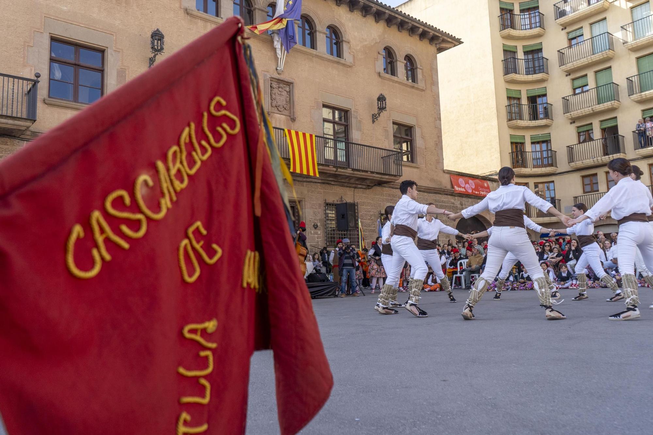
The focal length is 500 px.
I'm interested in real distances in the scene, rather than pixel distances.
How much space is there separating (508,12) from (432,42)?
1217cm

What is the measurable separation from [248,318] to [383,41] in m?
21.4

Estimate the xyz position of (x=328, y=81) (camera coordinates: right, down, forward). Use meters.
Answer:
(0.08, -5.25, 19.23)

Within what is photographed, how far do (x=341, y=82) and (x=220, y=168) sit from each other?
18855 mm

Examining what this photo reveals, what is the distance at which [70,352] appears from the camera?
108 centimetres

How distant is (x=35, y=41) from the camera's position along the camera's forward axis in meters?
13.2

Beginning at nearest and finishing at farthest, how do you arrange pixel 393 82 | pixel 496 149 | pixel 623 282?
pixel 623 282 < pixel 393 82 < pixel 496 149

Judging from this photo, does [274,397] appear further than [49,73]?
No

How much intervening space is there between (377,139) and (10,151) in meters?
12.9

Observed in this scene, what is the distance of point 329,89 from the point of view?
19203 millimetres

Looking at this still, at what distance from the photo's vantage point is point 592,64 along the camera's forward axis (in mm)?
29609

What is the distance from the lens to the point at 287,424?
1537 millimetres

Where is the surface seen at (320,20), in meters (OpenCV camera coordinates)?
(-0.22, -7.61, 19.30)

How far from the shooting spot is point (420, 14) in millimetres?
35188

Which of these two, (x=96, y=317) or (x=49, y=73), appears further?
(x=49, y=73)

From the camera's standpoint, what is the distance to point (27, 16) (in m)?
13.1

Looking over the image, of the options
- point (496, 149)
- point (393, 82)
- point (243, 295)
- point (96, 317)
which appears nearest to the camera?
point (96, 317)

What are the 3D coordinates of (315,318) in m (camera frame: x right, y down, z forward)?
(-0.04, 0.34, 1.66)

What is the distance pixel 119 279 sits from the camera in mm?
1205

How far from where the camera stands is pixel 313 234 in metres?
17.9

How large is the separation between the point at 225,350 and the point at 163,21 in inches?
635

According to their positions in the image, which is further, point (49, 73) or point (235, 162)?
point (49, 73)

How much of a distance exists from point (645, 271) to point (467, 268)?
316 inches
